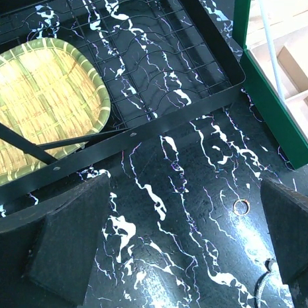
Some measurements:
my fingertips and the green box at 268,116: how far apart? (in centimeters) around 25.1 centimeters
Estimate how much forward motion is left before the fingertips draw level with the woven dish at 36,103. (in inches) around 7.4 inches
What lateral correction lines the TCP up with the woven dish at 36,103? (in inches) 8.0 inches to the left
